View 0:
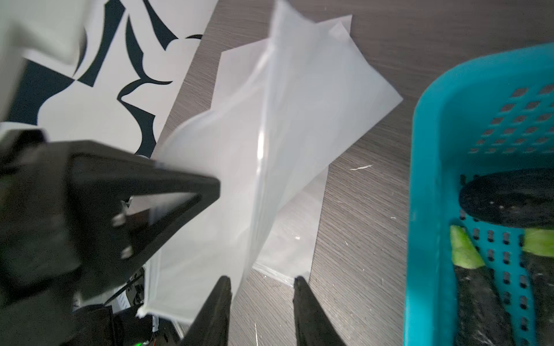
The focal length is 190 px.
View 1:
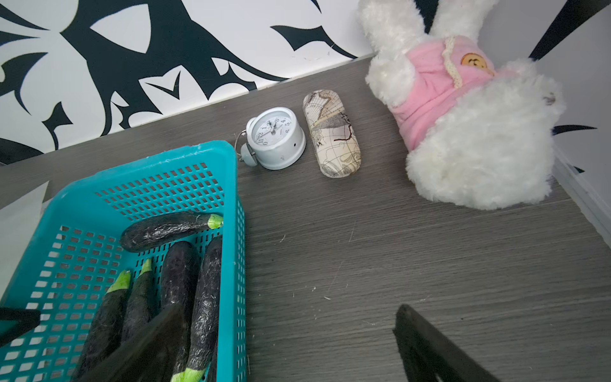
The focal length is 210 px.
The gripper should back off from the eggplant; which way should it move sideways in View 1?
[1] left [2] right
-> [2]
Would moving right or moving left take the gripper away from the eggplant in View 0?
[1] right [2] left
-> [2]
